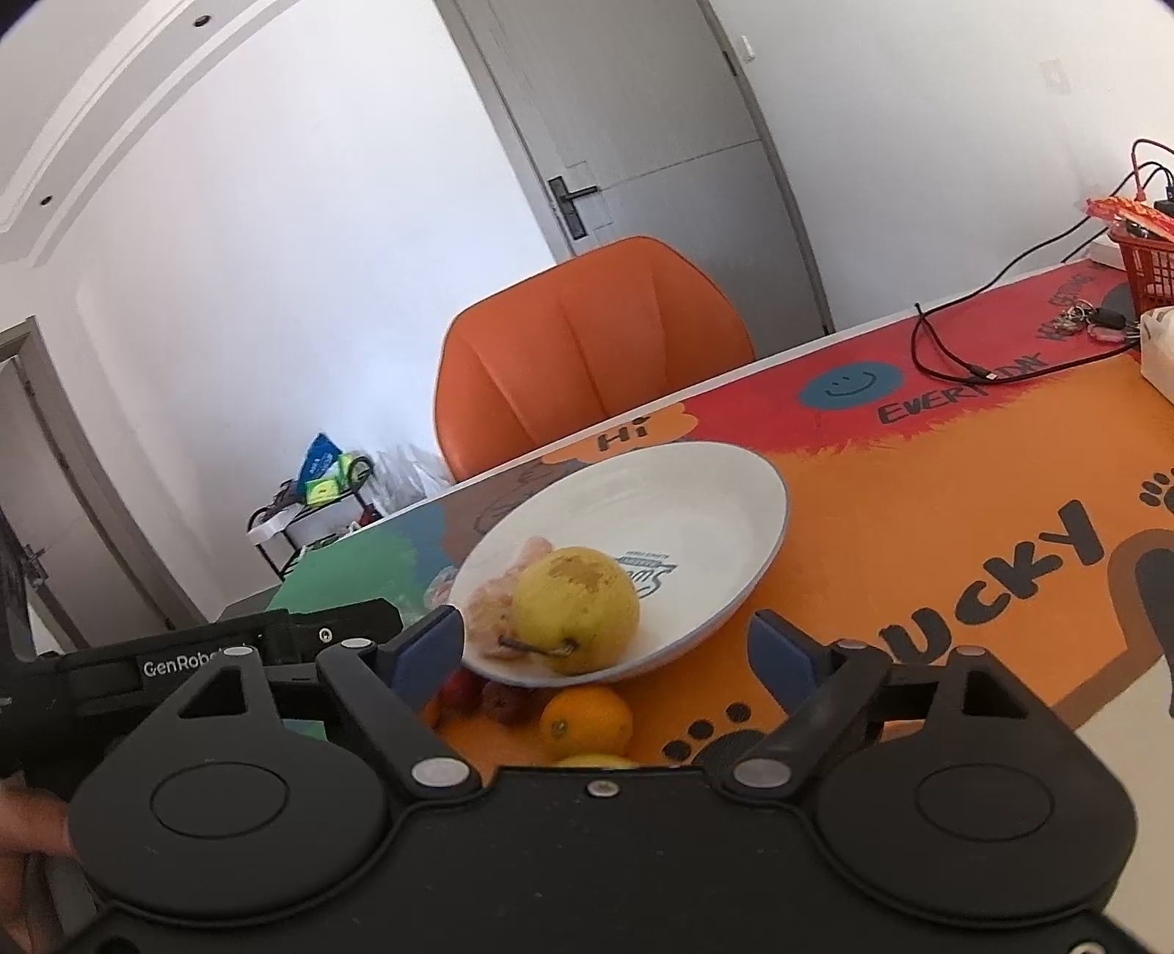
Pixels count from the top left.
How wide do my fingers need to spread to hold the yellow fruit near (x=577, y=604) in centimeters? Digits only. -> 5.8
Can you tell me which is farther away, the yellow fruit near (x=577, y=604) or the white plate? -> white plate
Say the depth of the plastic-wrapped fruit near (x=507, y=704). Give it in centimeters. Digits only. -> 25.3
